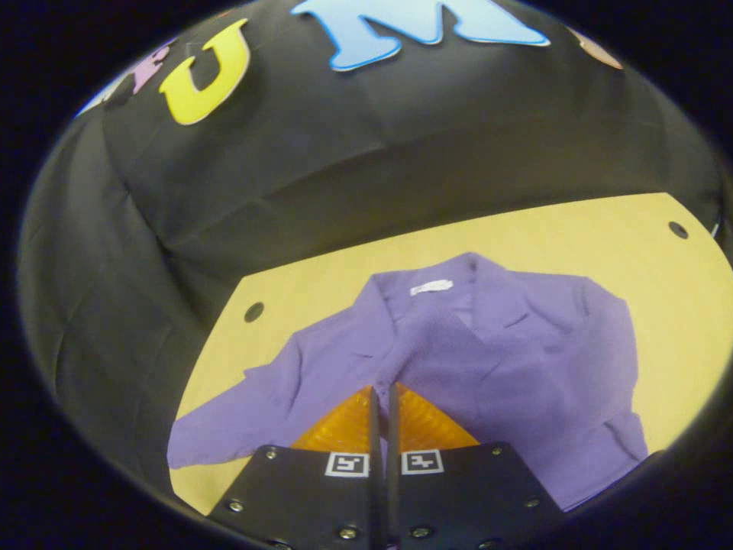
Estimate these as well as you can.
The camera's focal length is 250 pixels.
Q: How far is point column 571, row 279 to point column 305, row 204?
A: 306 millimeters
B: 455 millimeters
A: B
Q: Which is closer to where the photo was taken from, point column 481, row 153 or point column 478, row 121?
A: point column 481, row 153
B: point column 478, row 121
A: B
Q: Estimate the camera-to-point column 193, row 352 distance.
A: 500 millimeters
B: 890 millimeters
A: B
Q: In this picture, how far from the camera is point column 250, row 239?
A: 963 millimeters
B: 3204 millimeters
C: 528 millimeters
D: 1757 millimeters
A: C
